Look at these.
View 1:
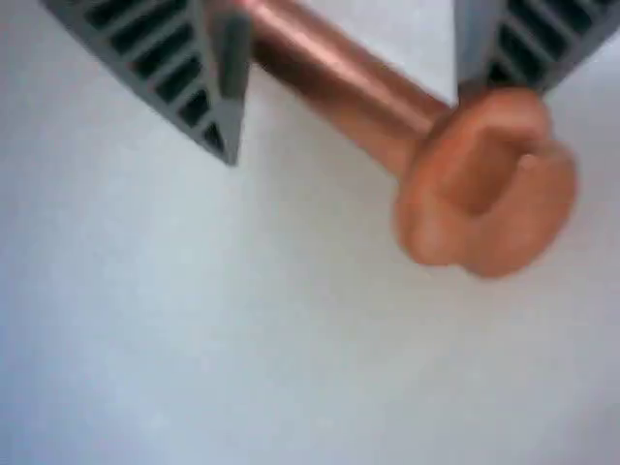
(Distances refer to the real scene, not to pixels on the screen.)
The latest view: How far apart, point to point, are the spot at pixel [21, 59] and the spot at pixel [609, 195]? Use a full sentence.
The spot at pixel [21, 59] and the spot at pixel [609, 195] sit about 7 in from each other.

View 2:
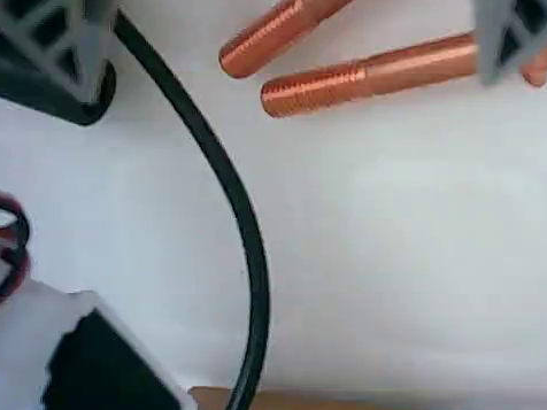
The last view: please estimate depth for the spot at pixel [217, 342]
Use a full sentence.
The spot at pixel [217, 342] lies at roughly 9 in from the camera.

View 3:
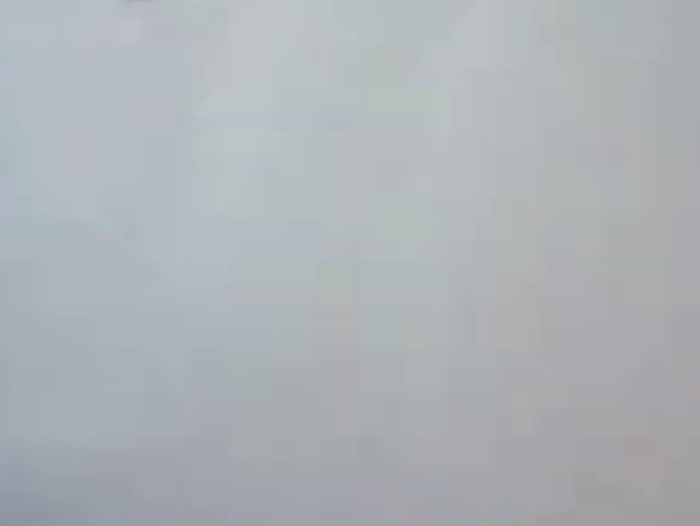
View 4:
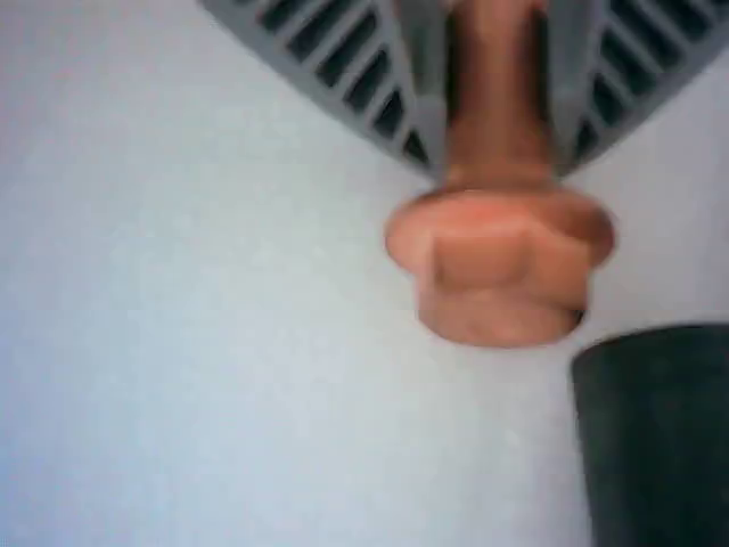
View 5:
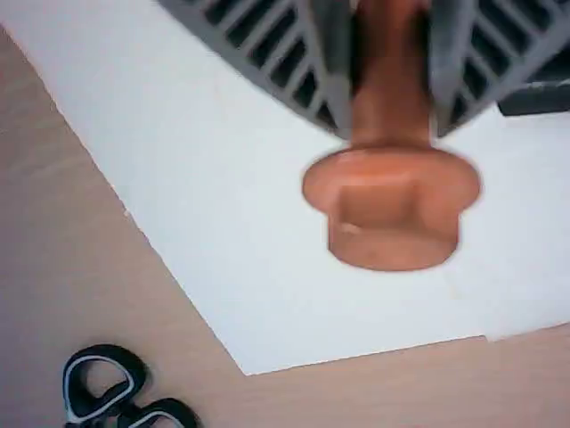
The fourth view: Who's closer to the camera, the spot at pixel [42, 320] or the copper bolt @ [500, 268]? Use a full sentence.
Of the two, the spot at pixel [42, 320] and the copper bolt @ [500, 268], the one nearest the camera is the copper bolt @ [500, 268].

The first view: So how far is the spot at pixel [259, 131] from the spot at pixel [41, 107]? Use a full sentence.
The distance from the spot at pixel [259, 131] to the spot at pixel [41, 107] is 2 in.

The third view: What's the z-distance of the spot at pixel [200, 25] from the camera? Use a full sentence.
The spot at pixel [200, 25] lies at roughly 9 in from the camera.

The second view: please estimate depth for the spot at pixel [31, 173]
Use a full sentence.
The distance from the camera to the spot at pixel [31, 173] is 9 in.

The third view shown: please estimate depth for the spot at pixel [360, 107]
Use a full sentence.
The spot at pixel [360, 107] is at a depth of 9 in.

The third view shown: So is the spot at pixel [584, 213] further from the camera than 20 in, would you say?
no

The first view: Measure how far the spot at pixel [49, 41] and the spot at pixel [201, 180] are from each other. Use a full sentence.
The actual distance between the spot at pixel [49, 41] and the spot at pixel [201, 180] is close to 2 in.

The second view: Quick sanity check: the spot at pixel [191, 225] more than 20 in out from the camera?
no

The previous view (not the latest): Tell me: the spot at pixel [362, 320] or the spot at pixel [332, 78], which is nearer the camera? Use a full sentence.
Between the spot at pixel [362, 320] and the spot at pixel [332, 78], the one closer to the camera is the spot at pixel [332, 78].

